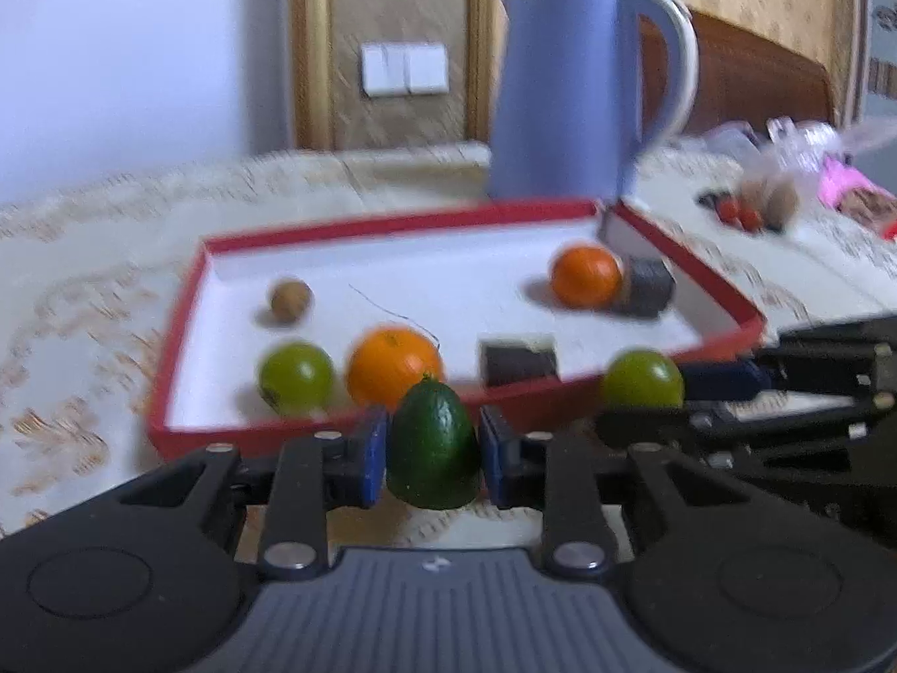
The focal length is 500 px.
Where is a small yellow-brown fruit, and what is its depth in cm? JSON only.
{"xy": [289, 297], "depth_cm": 26.2}
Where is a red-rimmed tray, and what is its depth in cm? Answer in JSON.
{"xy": [466, 273], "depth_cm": 32.4}
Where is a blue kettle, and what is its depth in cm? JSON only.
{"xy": [565, 136], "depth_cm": 39.6}
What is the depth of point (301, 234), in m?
0.32
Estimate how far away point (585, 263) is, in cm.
27.9
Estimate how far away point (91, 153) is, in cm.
69.7
